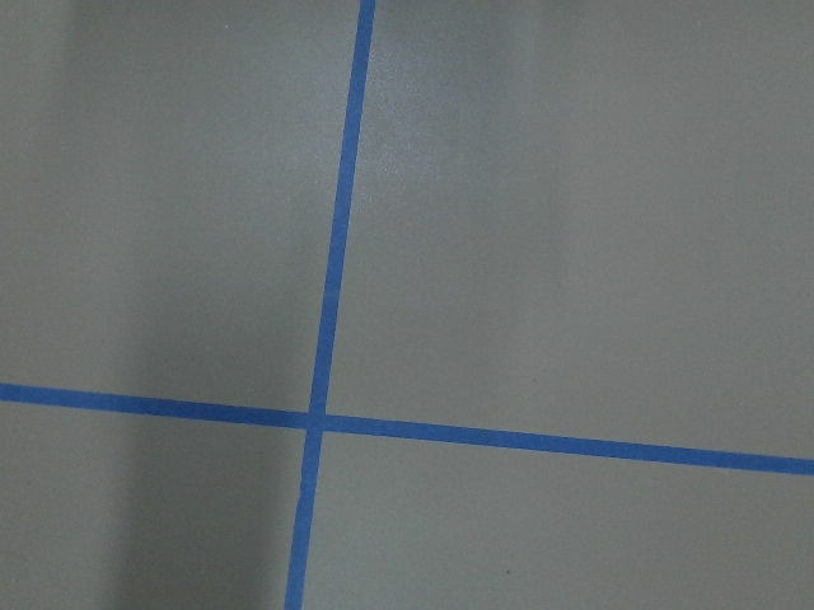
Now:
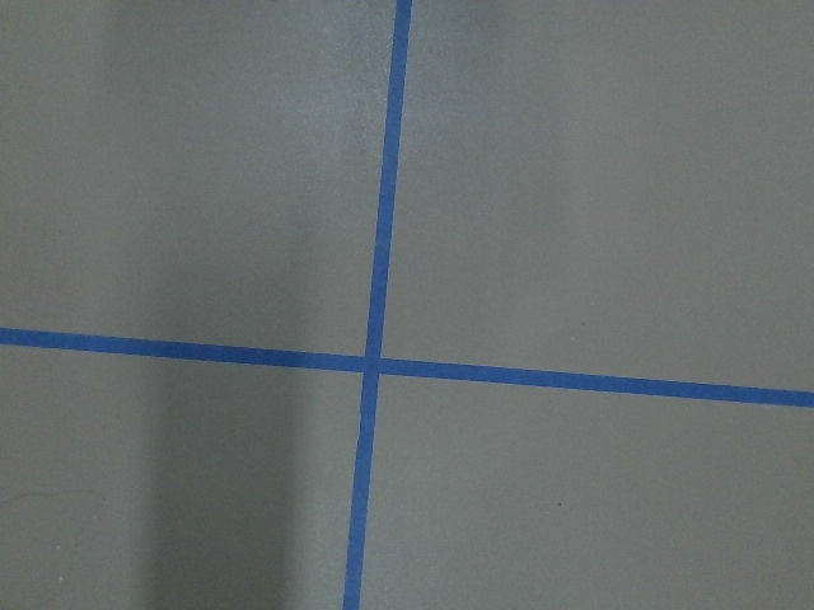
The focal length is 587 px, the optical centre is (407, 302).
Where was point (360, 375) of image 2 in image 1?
[303, 432]
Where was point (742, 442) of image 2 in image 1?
[702, 510]
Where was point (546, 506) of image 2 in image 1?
[496, 575]
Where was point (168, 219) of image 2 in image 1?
[110, 265]
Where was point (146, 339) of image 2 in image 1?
[80, 391]
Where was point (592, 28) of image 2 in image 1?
[549, 83]
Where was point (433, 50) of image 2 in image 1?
[388, 101]
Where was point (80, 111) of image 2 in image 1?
[26, 154]
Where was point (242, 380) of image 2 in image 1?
[178, 435]
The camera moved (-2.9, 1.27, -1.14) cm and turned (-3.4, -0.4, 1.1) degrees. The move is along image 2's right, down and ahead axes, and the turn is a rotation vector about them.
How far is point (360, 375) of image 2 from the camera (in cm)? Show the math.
Match in image 1: (303, 432)
Lens distortion: small
Corrected for the turn = (303, 432) rotated by (3.4, 0.4, -1.1) degrees = (311, 398)
Parallax in x = 311 - 360 = -49 px
Pixels from centre = 311 - 407 = -96 px
Depth = (focal length * move right - pixels from centre * move ahead) / parallax = (587 * (-2.9) - (-96) * (-1.14)) / (-49) = (-1702.3 - 109.44) / (-49) = -1811.74 / (-49) = 37.0 cm
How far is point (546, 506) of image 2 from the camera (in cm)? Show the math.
Match in image 1: (496, 575)
Lens distortion: small
Corrected for the turn = (496, 575) rotated by (3.4, 0.4, -1.1) degrees = (503, 532)
Parallax in x = 503 - 546 = -43 px
Pixels from centre = 503 - 407 = 96 px
Depth = (focal length * move right - pixels from centre * move ahead) / parallax = (587 * (-2.9) - 96 * (-1.14)) / (-43) = (-1702.3 - (-109.44)) / (-43) = -1592.86 / (-43) = 37.0 cm
